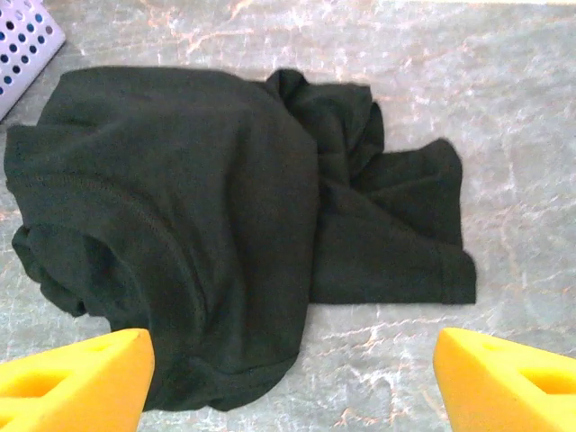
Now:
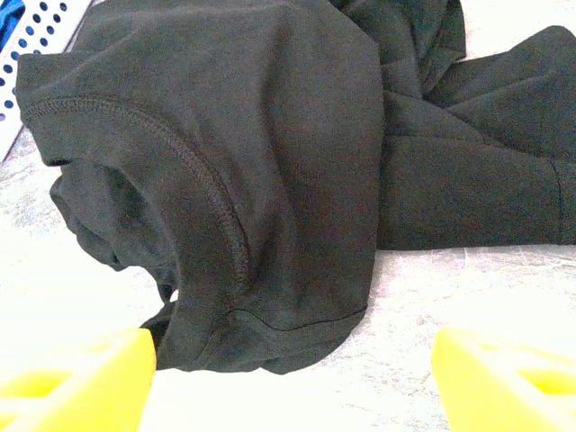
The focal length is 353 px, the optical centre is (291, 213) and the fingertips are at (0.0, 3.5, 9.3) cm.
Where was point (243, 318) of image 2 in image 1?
[196, 364]
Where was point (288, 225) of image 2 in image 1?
[239, 287]
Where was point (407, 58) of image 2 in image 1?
[339, 152]
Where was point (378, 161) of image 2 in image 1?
[312, 237]
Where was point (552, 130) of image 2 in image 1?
[441, 217]
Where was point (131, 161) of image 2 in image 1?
[113, 233]
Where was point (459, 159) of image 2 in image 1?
[374, 236]
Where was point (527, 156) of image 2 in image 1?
[423, 237]
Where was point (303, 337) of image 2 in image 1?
[246, 379]
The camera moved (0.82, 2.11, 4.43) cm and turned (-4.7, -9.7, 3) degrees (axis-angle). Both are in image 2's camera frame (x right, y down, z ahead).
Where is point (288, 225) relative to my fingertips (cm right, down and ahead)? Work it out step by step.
In image 1: (239, 287)
Lens distortion: small
With the camera's turn undone = (239, 287) rotated by (4.7, 9.7, -3) degrees = (303, 258)
Shift in y = 258 - 225 = 33 px
Pixels from centre = 258 - 213 = 45 px
Depth = (focal length * move down - pixels from centre * move ahead) / shift = (353 * 2.11 - 45 * 4.43) / 33 = (744.83 - 199.35) / 33 = 545.48 / 33 = 16.5 cm
Right of the camera = (x - centre x) * depth / focal length = (288 - 291) * 16.5 / 353 = -0.1 cm
Down from the camera = (y - centre y) * depth / focal length = (225 - 213) * 16.5 / 353 = 0.6 cm
Offset = (right, down, depth) - fingertips = (-0.1, 0.6, 16.5) - (0.0, 3.5, 9.3) = (-0.1, -2.9, 7.2) cm
Would the fingertips close on that exact spot? no
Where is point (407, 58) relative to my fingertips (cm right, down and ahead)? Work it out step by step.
In image 1: (339, 152)
Lens distortion: small
With the camera's turn undone = (339, 152) rotated by (4.7, 9.7, -3) degrees = (399, 114)
Shift in y = 114 - 58 = 56 px
Pixels from centre = 114 - 213 = -99 px
Depth = (focal length * move down - pixels from centre * move ahead) / shift = (353 * 2.11 - (-99) * 4.43) / 56 = (744.83 - (-438.57)) / 56 = 1183.4 / 56 = 21.1 cm
Right of the camera: about 7.0 cm
Down from the camera: about -9.4 cm
Offset = (right, down, depth) - fingertips = (7.0, -9.4, 21.1) - (0.0, 3.5, 9.3) = (7.0, -12.9, 11.8) cm
Would the fingertips close on that exact spot? no
